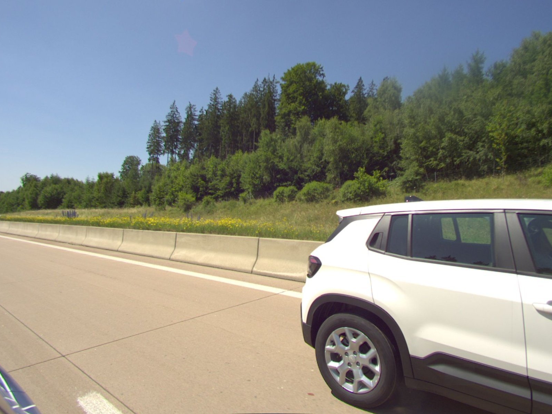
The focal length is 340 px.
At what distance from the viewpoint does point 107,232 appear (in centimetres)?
1358

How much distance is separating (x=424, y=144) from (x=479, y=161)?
5480mm

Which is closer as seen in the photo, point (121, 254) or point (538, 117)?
point (121, 254)

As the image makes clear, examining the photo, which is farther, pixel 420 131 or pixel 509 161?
pixel 420 131

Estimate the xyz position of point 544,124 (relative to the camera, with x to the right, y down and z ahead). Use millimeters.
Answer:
(24803, -7378, 31899)

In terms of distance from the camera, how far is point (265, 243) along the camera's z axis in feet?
17.1

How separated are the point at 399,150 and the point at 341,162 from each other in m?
7.98

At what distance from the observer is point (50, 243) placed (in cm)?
1647

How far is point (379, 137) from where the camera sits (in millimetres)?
46219

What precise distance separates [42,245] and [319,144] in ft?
128

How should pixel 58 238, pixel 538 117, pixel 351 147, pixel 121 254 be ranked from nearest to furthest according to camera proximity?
pixel 121 254 → pixel 58 238 → pixel 538 117 → pixel 351 147

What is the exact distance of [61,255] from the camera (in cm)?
1193

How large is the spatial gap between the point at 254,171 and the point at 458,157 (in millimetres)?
27212

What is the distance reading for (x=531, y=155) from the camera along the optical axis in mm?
38162

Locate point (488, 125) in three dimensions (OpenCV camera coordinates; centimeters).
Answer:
(2030, -759, 3306)

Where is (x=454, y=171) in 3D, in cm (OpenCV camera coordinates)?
(2075, -400, 4019)

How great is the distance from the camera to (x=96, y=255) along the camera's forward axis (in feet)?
37.7

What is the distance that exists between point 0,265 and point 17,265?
458 mm

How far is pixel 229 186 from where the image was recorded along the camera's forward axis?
189 ft

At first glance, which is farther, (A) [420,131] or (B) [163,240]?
(A) [420,131]

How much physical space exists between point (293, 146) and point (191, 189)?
21189 mm

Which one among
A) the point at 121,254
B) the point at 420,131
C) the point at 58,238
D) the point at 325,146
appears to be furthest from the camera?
the point at 325,146

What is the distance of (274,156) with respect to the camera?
52.4 meters
